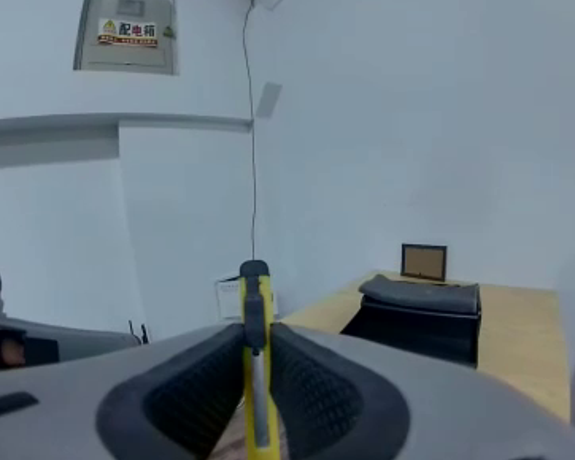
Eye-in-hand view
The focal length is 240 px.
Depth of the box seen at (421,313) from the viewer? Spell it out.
four hundred forty-eight millimetres
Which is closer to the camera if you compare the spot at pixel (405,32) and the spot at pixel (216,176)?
the spot at pixel (405,32)
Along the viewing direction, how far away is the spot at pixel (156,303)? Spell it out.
nine hundred forty-three millimetres
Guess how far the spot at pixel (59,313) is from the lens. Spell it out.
seven hundred thirty-four millimetres
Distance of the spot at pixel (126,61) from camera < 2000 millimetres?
yes
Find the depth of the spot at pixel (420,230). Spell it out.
seven hundred sixty-eight millimetres
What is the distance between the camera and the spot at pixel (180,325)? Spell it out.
one thousand sixteen millimetres
